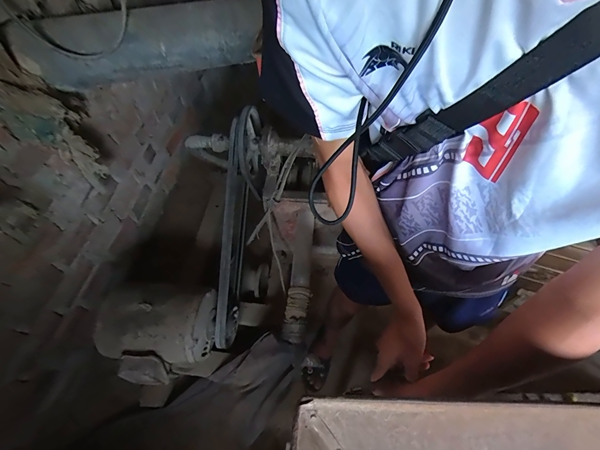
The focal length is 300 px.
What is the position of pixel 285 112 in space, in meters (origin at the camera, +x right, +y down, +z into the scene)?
(-0.060, -0.514, 1.383)

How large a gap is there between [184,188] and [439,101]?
1.835 meters

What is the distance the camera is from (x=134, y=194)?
1.497m

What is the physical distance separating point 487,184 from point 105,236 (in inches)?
57.05

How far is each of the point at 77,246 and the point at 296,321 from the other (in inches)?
35.09

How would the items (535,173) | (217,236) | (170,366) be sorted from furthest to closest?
(217,236) → (170,366) → (535,173)

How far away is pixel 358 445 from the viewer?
0.306 meters

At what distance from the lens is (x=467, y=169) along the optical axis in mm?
314

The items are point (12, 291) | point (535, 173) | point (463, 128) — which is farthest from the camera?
point (12, 291)

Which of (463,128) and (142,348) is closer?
(463,128)

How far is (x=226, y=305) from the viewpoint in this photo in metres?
1.068

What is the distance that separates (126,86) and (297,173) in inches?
33.97

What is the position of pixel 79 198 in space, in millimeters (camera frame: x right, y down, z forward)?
(-815, -98, 1180)

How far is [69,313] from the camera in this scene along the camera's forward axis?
3.844 ft

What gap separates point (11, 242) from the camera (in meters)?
0.933

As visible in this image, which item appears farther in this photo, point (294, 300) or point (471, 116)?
point (294, 300)

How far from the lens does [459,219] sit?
34.5 centimetres

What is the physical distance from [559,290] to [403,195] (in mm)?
201

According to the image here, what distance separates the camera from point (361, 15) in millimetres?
197

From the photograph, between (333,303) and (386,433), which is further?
(333,303)

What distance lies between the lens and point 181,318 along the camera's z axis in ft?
3.361

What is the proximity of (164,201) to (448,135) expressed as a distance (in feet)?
5.538

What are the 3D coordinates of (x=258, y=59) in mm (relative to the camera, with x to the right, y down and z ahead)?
(-89, -369, 677)
